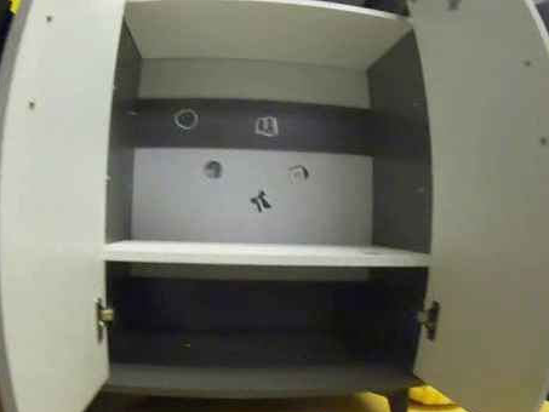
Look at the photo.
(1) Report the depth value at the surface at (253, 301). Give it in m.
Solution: It's about 0.751 m away.
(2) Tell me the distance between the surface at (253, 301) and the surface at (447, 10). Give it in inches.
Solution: It's about 27.0 in.
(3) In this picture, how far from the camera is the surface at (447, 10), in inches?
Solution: Roughly 18.2 in from the viewpoint.
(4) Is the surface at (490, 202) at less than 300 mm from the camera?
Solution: No
